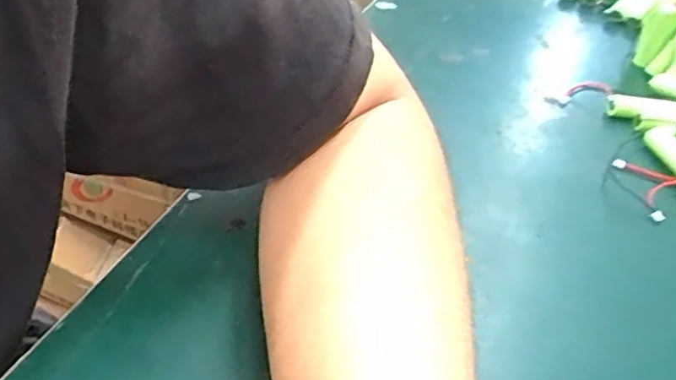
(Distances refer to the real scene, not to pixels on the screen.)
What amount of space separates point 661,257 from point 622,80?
192 mm

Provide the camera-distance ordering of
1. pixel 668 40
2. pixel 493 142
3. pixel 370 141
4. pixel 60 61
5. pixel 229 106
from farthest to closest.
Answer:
pixel 668 40 → pixel 493 142 → pixel 370 141 → pixel 229 106 → pixel 60 61

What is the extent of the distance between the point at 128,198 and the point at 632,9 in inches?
18.96

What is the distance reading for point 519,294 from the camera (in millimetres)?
352

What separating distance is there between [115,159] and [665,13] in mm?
450

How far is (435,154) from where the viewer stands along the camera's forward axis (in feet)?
0.966

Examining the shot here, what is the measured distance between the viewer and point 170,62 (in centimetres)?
21.3

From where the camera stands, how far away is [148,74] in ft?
0.699

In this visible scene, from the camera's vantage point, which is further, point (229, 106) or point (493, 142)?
point (493, 142)

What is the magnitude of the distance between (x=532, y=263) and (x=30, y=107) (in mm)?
270

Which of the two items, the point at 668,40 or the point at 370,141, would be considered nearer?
the point at 370,141

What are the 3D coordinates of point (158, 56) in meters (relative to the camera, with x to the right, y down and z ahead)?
(-0.063, -0.047, 0.210)

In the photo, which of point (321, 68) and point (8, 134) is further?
point (321, 68)

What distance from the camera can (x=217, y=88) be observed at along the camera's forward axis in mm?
228

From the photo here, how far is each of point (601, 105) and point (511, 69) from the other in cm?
6.5

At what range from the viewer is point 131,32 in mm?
198

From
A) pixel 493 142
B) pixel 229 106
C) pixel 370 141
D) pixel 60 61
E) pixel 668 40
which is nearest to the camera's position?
pixel 60 61

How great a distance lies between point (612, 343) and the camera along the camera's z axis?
0.340 m

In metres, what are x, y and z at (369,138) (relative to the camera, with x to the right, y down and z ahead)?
(0.011, -0.023, 0.279)

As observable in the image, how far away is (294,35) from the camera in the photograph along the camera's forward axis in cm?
23.4

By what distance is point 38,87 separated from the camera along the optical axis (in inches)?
7.43

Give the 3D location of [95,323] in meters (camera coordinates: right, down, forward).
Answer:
(-0.108, 0.059, 0.266)
